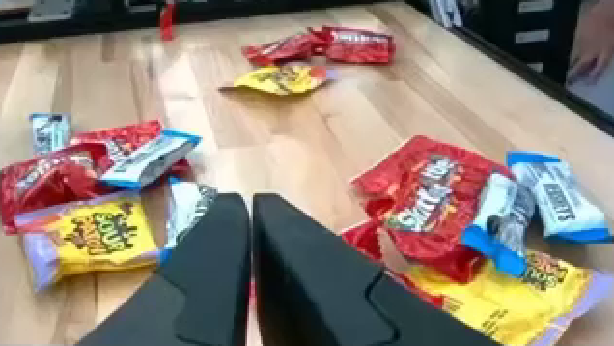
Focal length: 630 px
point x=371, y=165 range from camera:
44.4 cm.
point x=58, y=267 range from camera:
32.1 cm.
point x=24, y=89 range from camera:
54.6 cm.
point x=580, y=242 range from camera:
37.6 cm.
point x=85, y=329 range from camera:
30.5 cm.
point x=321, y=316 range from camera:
6.9 cm.
